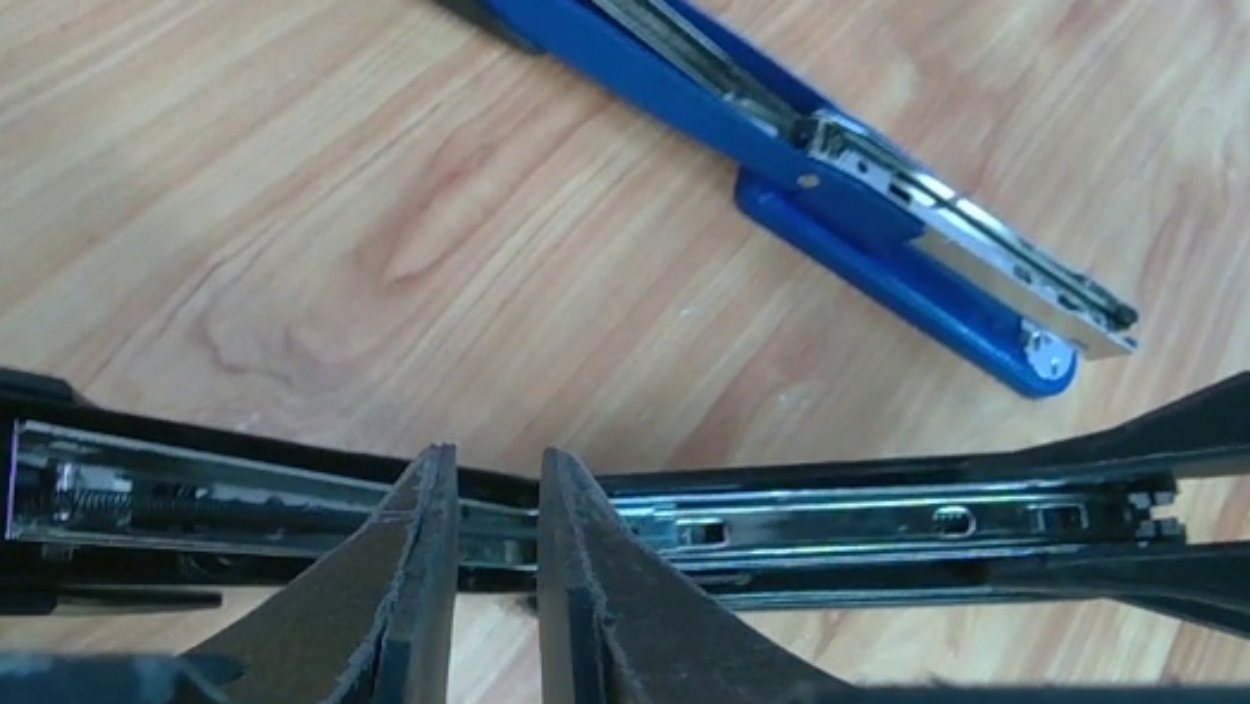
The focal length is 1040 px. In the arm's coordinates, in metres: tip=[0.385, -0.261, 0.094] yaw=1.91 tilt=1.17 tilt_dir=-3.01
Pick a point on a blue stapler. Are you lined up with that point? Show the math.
Blue stapler: pixel (669, 68)
Spot straight below the gripper: (318, 508)
Gap right in the picture ≈ 0.076 m
Gap up in the picture ≈ 0.111 m
Picture right, in the arm's axes = (cos(yaw), sin(yaw)) = (cos(1.91), sin(1.91)) = (-0.333, 0.943)
Picture up, in the arm's axes = (-sin(yaw), cos(yaw)) = (-0.943, -0.333)
Move = gap right · picture right + gap up · picture up = 0.076 · (-0.333, 0.943) + 0.111 · (-0.943, -0.333) = (-0.130, 0.035) m
Goal = tip + move = (0.385, -0.261) + (-0.130, 0.035) = (0.255, -0.226) m
Distance to move = √((-0.130)² + 0.035²) = 0.135 m
Lined up (within 0.02 m)? 0.135 ≥ 0.02, so no
